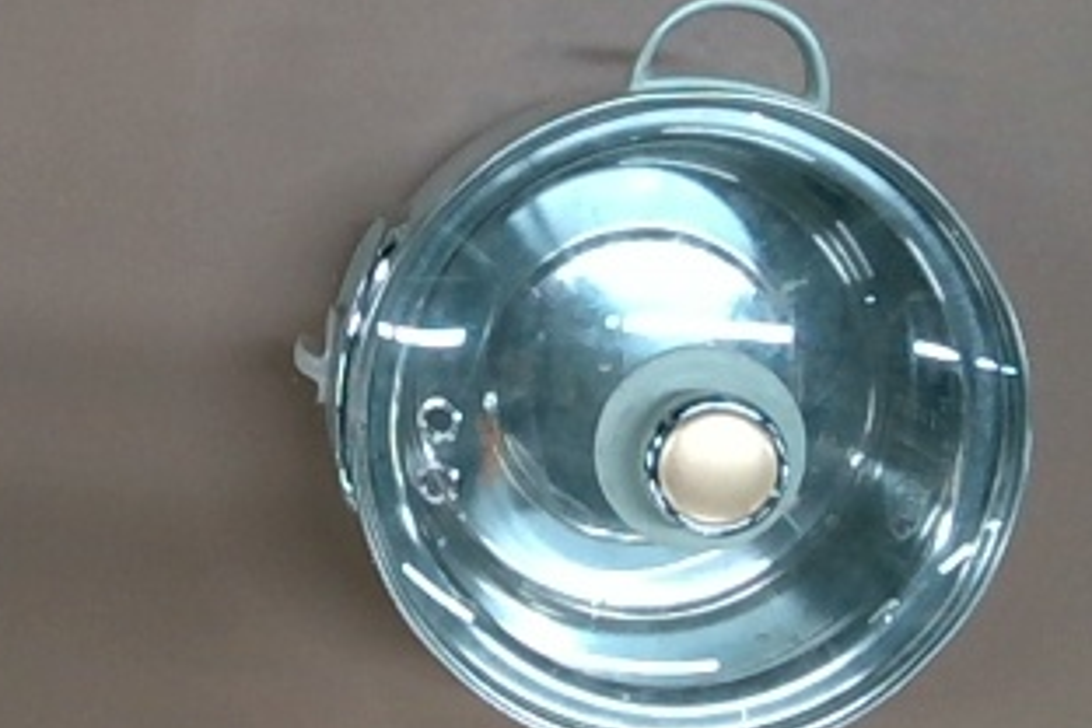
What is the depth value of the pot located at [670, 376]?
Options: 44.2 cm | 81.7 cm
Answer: 44.2 cm
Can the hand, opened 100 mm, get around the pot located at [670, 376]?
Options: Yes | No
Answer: No
